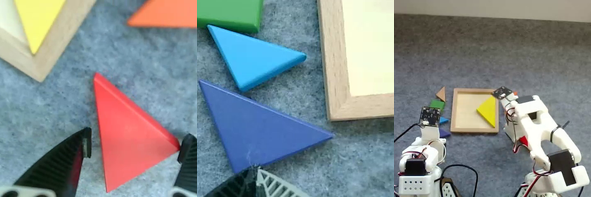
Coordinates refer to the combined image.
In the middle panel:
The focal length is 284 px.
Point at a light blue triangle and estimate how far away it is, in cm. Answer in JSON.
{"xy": [253, 60], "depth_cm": 12.7}
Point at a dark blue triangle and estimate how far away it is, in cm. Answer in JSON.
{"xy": [260, 130], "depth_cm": 12.4}
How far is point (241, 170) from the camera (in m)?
0.124
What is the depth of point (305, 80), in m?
0.133
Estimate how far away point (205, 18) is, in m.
0.129
